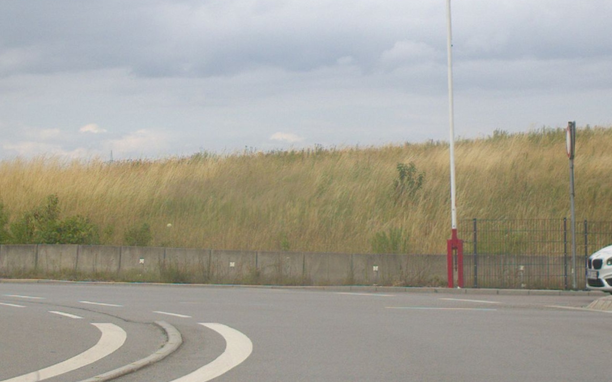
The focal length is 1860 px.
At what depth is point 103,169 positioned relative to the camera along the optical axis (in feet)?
159

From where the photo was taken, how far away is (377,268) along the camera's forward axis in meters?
38.9

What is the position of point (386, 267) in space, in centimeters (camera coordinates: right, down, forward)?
(168, 158, 3890)

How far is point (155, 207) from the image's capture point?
46030 millimetres

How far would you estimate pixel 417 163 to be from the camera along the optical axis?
51.1m

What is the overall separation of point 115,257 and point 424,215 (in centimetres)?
785

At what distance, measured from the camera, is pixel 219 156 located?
59.6m

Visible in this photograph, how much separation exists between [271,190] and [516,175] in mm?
7419

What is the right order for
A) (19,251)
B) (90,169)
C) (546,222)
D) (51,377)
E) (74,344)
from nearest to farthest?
(51,377) → (74,344) → (19,251) → (546,222) → (90,169)

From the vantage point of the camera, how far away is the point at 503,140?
61.7 m

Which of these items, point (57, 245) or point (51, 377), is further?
point (57, 245)

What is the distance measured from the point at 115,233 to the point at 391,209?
6.56 m

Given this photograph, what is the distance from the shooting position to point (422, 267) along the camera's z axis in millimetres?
38612

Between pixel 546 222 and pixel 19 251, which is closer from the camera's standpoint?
pixel 19 251

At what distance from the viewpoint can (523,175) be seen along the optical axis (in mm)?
49264

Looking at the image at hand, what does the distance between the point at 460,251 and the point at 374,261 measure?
11.9ft

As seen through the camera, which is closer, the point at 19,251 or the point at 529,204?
the point at 19,251

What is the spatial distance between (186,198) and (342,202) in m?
4.00

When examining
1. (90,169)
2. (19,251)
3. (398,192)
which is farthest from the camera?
(90,169)

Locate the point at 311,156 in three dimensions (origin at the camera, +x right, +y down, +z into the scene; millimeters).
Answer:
(174, -1010, 54610)

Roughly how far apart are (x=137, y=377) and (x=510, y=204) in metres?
32.6

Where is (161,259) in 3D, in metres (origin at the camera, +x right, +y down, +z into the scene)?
(-3.10, 1.46, 39.95)

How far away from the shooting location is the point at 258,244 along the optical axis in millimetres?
41523
